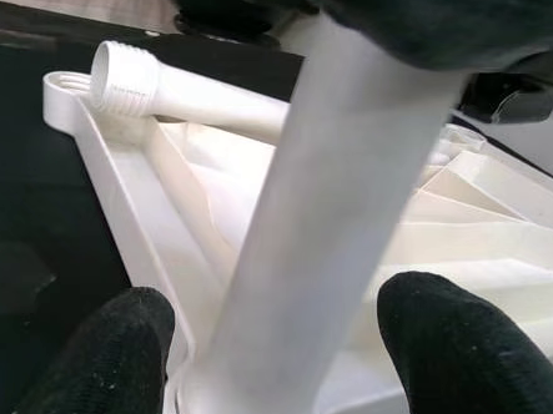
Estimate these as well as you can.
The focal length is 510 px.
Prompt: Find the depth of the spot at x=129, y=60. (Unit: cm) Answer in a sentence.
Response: The spot at x=129, y=60 appears at a camera distance of 31.7 centimetres.

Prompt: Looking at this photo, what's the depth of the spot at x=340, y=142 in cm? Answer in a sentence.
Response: The camera is separated from the spot at x=340, y=142 by 10.5 centimetres.

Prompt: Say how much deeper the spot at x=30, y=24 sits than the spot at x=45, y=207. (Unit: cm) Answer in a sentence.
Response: Taking the spot at x=45, y=207 as the reference, the spot at x=30, y=24 is farther away by 30.2 centimetres.

